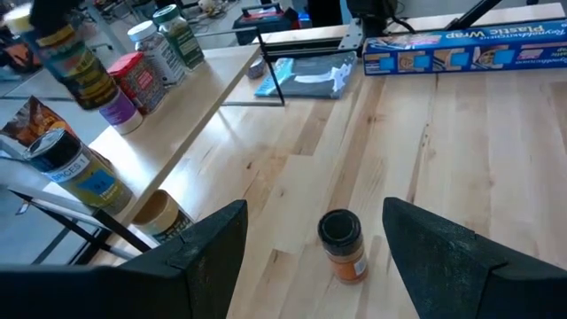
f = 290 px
- Find the gripper displacement, left-right and up-down in the camera view, that aligns it with the black lid near (x=343, y=245). Use centimetres. A rough figure will do.
- Right by 5 cm and down by 12 cm
- Moving forward 30 cm along where it's aimed, does the hand stay short of the black lid near (x=343, y=245)?
- No
